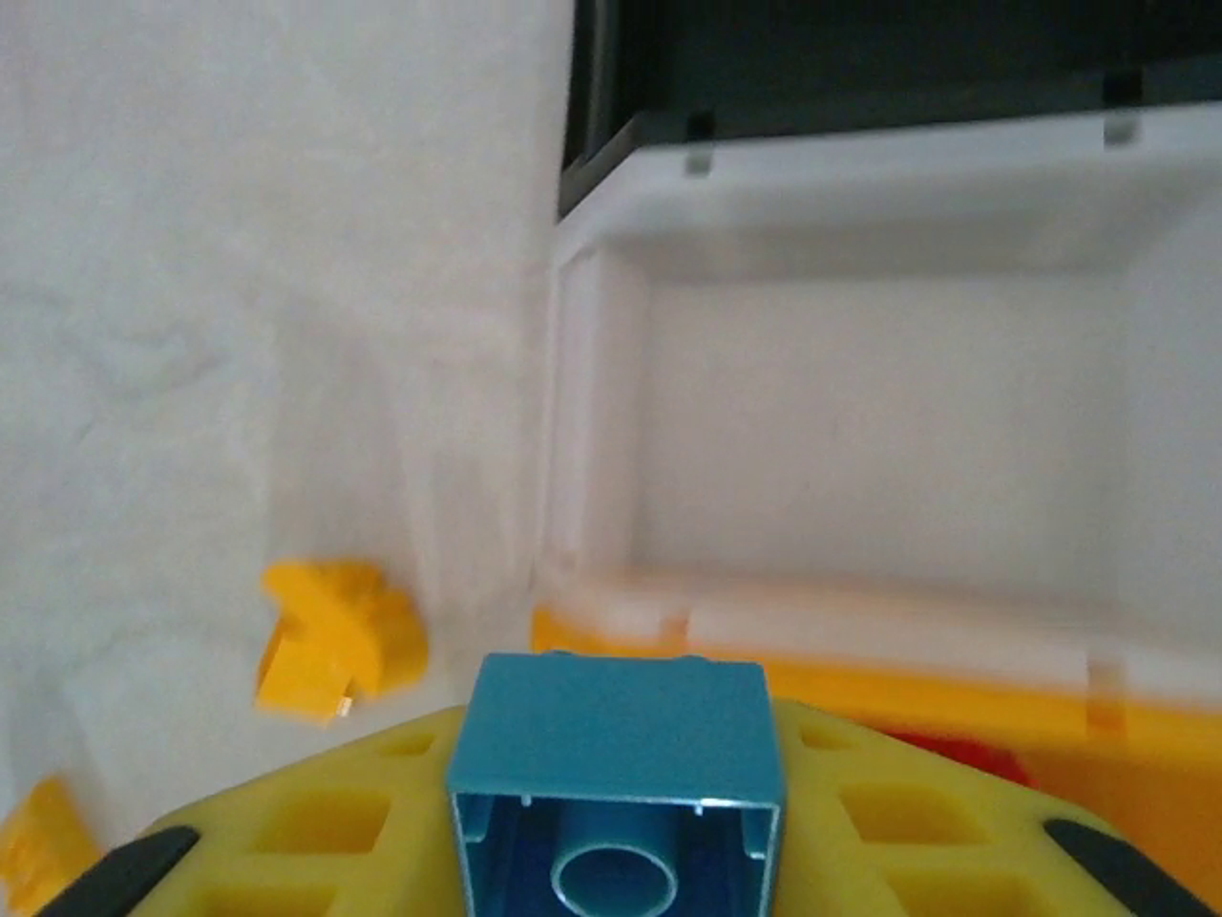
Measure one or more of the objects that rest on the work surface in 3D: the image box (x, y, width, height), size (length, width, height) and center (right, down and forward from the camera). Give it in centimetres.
yellow toy block: [263, 560, 165, 137], [6.0, 2.6, 3.3], [-9.0, 5.6, 27.3] cm

